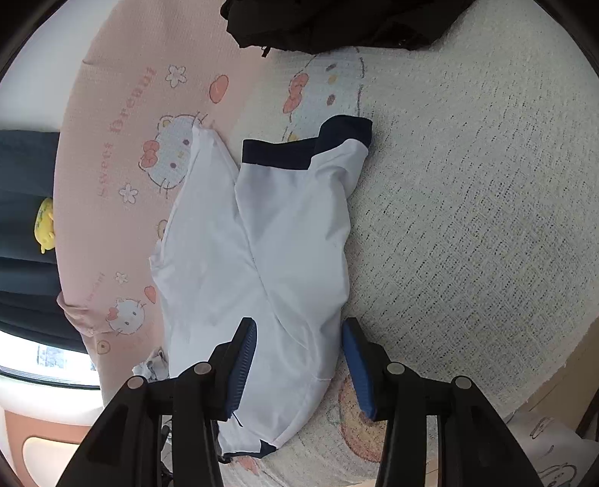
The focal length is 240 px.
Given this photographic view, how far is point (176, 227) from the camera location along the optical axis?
42.9 centimetres

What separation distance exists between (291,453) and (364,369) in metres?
0.129

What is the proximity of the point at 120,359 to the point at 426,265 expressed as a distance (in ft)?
3.013

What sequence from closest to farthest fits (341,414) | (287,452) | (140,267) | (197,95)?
1. (341,414)
2. (287,452)
3. (197,95)
4. (140,267)

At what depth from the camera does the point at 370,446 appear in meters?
0.086

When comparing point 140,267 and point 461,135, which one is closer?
point 461,135

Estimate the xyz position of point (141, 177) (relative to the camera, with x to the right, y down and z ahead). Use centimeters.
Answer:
(-38.0, -16.5, 45.3)

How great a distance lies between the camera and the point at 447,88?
0.081m

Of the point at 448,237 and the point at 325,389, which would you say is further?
the point at 325,389

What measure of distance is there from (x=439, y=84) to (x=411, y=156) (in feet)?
0.161

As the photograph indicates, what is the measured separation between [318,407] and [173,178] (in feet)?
1.724

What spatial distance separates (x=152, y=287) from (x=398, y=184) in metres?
0.764

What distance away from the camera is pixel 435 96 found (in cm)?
8.7

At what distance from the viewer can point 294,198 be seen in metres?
0.154

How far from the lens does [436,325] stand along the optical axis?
0.080 m

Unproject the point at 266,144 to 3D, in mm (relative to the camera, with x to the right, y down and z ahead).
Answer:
(-25, -74, 163)

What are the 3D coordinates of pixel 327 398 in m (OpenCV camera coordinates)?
(0.017, 0.090, 0.114)

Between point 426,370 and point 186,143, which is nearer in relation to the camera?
point 426,370

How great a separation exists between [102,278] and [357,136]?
33.33 inches

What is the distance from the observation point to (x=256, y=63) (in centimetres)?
28.9

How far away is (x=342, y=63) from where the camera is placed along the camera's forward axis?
14.3 centimetres

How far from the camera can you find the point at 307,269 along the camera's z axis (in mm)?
132

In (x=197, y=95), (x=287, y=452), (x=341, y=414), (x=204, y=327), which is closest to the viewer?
(x=341, y=414)
